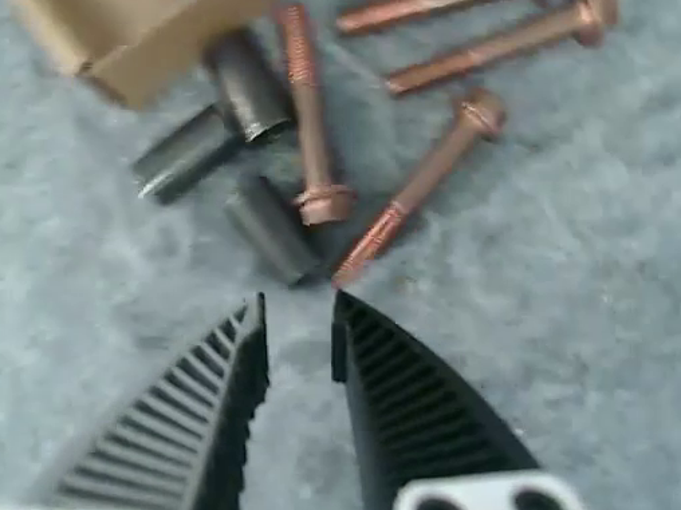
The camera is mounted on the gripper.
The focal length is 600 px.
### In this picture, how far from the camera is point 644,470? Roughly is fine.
Roughly 19 cm.

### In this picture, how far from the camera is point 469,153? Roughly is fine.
Roughly 20 cm.

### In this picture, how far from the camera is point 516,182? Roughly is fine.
Roughly 19 cm.

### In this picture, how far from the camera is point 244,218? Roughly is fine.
Roughly 20 cm.

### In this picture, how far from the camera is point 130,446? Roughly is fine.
Roughly 9 cm.

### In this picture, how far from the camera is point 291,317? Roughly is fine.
Roughly 20 cm.

